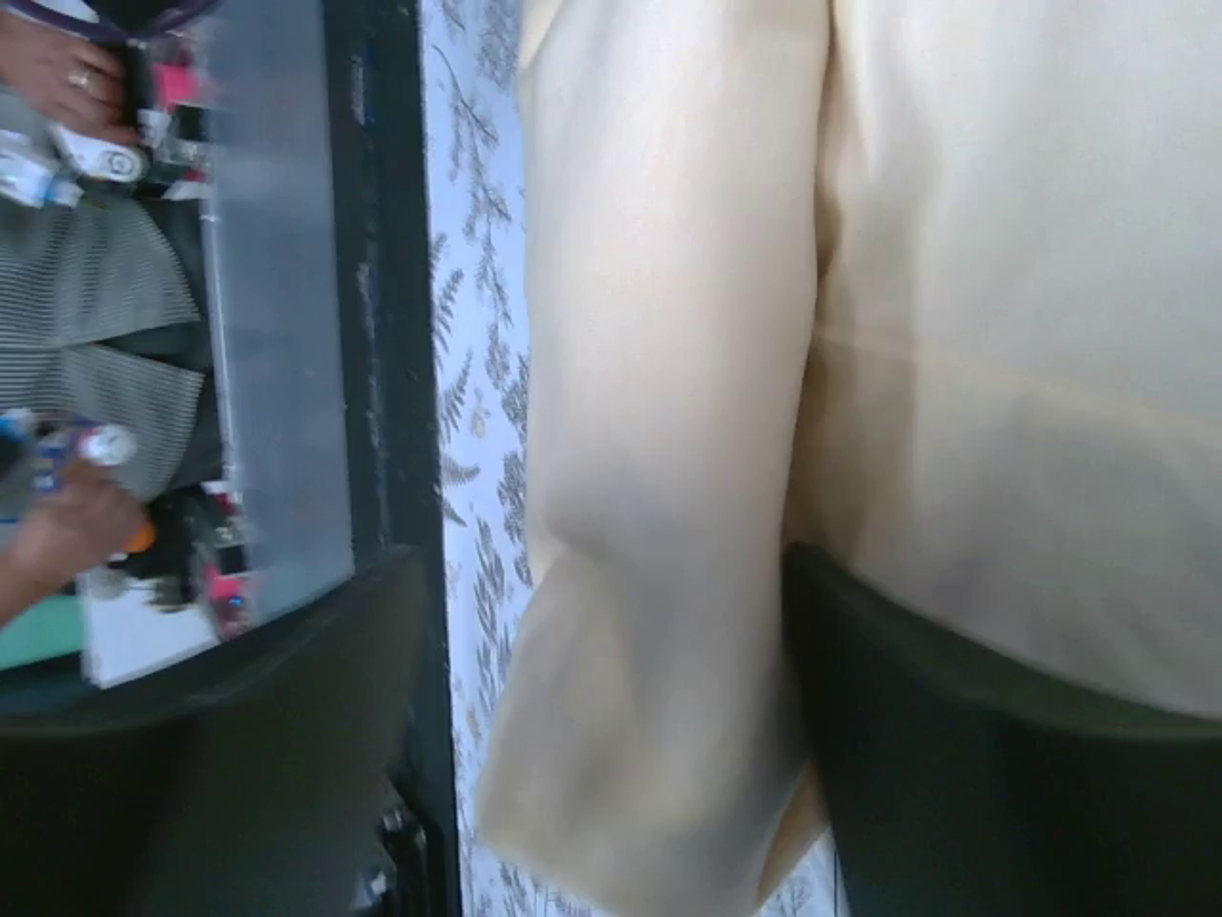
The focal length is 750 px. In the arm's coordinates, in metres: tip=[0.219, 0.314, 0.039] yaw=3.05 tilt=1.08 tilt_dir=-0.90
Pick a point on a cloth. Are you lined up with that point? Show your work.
Cloth: at (875, 266)
Spot straight below the gripper: (604, 563)
Error right in the image ≈ 0.036 m
Error up in the image ≈ 0.057 m
Image right, in the arm's axes = (cos(yaw), sin(yaw)) = (cos(3.05), sin(3.05)) = (-0.996, 0.091)
Image up, in the arm's axes = (-sin(yaw), cos(yaw)) = (-0.091, -0.996)
Move = error right × image right + error up × image up = 0.036 × (-0.996, 0.091) + 0.057 × (-0.091, -0.996) = (-0.041, -0.053) m
New position = tip + move = (0.219, 0.314) + (-0.041, -0.053) = (0.178, 0.261) m
Distance to move = √((-0.041)² + (-0.053)²) = 0.067 m
Lined up (within 0.02 m)? 0.067 ≥ 0.02, so no
